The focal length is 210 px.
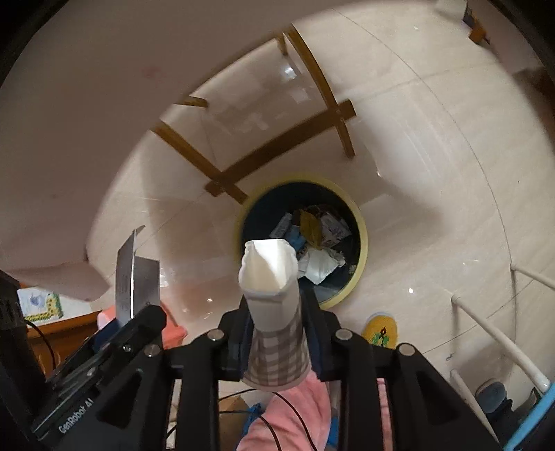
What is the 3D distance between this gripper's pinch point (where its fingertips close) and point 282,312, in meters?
0.05

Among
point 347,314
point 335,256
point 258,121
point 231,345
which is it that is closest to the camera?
point 231,345

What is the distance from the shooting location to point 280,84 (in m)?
0.60

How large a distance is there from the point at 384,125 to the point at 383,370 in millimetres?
621

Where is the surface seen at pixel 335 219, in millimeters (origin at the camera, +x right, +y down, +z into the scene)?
(130, -44, 468)

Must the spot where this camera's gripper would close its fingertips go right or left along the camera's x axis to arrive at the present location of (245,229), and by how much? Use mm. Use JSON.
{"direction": "left", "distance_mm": 62}

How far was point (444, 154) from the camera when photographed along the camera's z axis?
426 millimetres

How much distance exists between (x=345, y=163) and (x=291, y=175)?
263 mm

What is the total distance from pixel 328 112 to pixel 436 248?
0.43 m

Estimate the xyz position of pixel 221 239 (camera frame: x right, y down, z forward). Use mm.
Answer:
(-188, 3, 695)

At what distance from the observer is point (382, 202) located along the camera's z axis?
50.3 centimetres

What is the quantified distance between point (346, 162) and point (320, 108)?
20.6 cm

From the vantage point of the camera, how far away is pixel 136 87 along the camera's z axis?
7.8cm

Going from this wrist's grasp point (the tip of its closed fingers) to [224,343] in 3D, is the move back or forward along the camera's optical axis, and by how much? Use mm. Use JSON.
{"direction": "back", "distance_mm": 52}

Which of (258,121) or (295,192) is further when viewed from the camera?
(258,121)

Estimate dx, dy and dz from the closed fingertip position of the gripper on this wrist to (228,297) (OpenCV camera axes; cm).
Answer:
(-17.0, 16.5, 56.6)

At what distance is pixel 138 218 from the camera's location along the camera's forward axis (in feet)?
2.87

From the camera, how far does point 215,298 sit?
719 mm

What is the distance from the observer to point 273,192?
14.86 inches

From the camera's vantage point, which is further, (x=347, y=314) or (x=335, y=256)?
(x=347, y=314)

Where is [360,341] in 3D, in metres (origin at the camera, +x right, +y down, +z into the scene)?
(0.032, 0.040, 0.072)

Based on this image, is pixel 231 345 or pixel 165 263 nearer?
pixel 231 345

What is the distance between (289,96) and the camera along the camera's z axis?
1.947 feet

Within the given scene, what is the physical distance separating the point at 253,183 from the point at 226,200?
11.0cm

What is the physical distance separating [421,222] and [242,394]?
0.90 m

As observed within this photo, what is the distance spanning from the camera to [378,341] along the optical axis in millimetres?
466

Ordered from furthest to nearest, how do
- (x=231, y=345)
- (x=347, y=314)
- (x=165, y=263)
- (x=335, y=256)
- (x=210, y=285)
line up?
(x=165, y=263) → (x=210, y=285) → (x=347, y=314) → (x=335, y=256) → (x=231, y=345)
